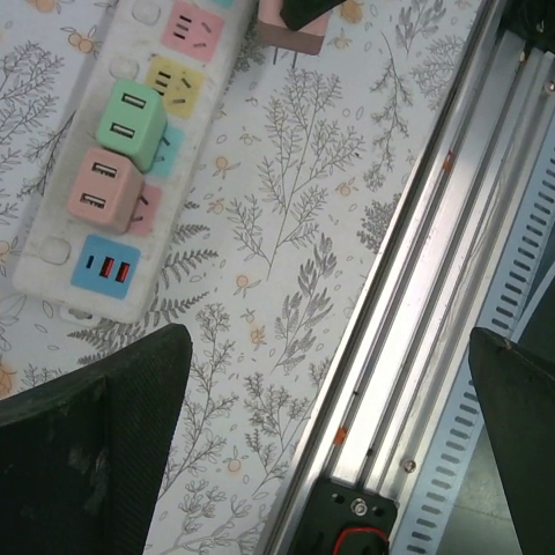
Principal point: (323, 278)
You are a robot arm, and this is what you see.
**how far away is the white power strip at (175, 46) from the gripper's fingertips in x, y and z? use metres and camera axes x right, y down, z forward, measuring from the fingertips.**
-0.100, -0.173, 0.150

